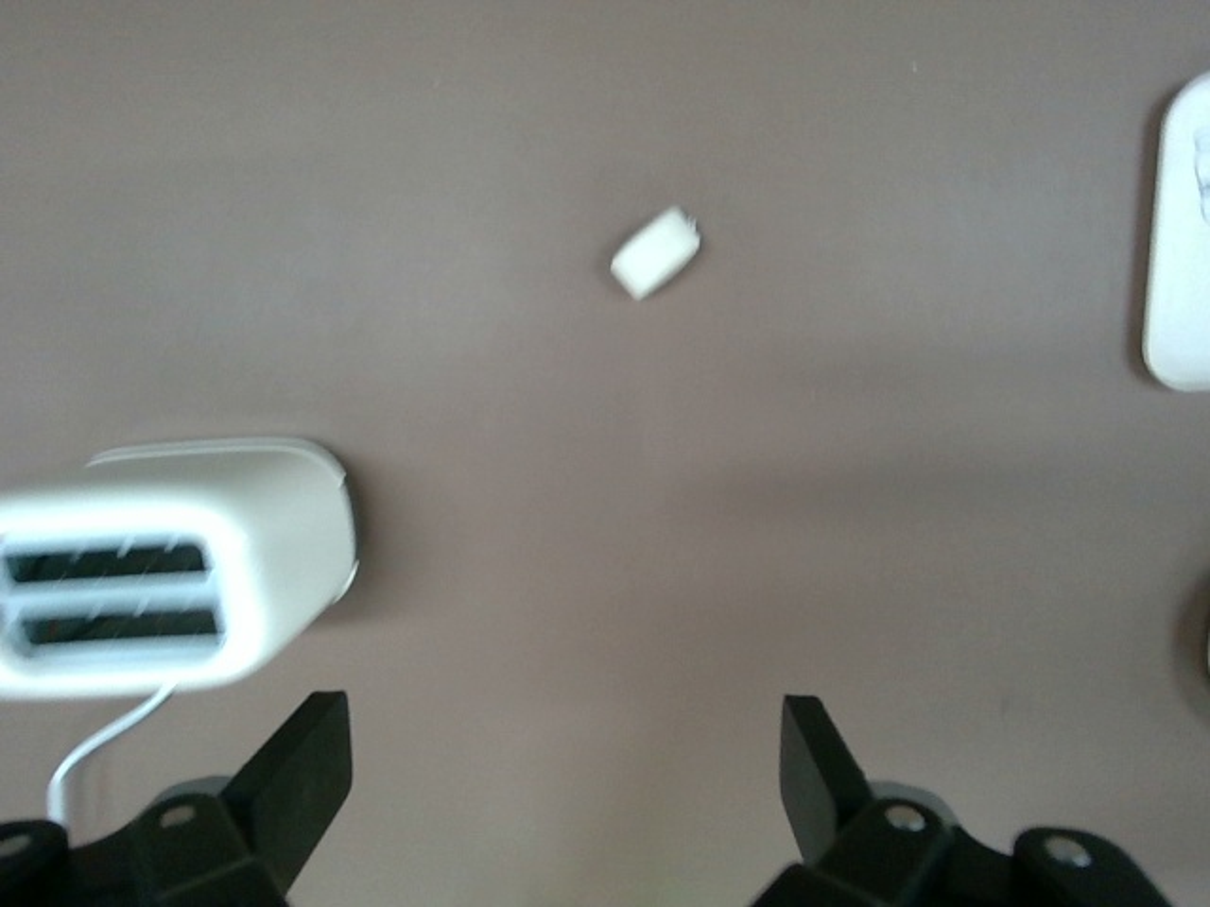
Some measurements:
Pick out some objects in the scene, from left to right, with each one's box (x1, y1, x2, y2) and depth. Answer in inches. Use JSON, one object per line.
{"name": "white toaster", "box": [0, 438, 357, 697], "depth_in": 18.9}
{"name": "small white block", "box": [611, 206, 701, 300], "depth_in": 20.4}

